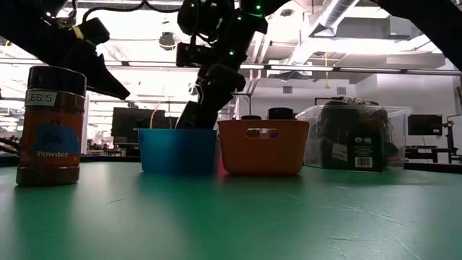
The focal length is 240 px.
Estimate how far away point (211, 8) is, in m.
0.40
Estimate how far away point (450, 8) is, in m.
0.38
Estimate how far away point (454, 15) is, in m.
0.37
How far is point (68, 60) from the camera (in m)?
0.33
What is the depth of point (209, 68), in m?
0.32
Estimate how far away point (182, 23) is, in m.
0.42
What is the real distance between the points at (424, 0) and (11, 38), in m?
0.64
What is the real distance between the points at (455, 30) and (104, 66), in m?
0.56
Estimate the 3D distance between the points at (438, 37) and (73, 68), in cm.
57.6
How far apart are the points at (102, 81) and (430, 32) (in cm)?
56.0
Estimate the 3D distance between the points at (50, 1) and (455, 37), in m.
0.63
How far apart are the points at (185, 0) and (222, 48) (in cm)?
10.8
